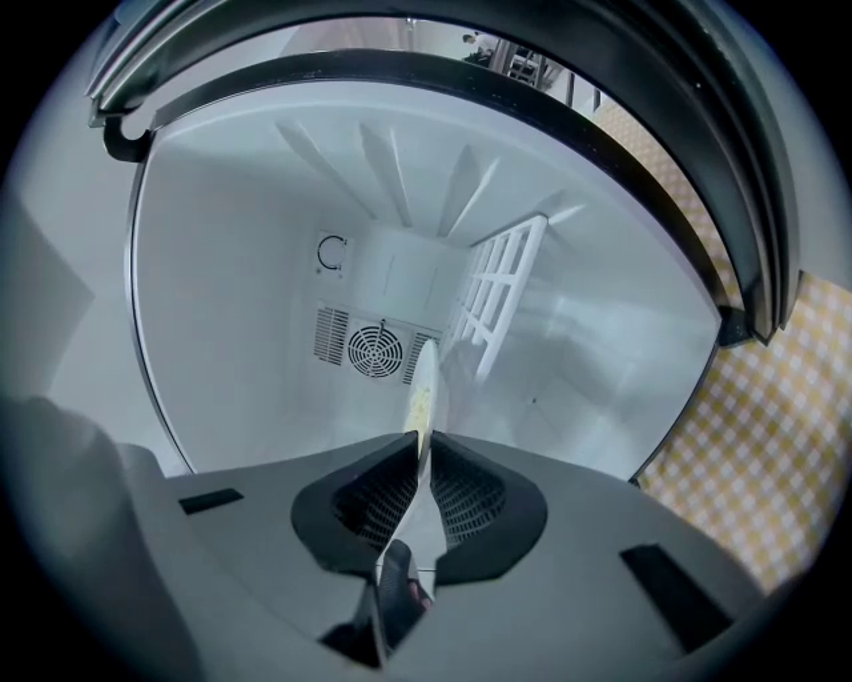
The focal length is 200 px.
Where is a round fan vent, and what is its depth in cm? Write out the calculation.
Position in the image: (377, 348)
Edge pixels: (360, 329), (389, 373)
Size in pixels = √((389 - 360)² + (373 - 329)²) = 53 px
True size ≈ 8.0 cm
Distance = focal length · true size / size in pixels = 200 · 8.0 / 53 = 30.2 cm
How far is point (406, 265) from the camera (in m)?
0.25
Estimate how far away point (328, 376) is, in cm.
30.7
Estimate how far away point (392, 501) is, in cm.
7.6
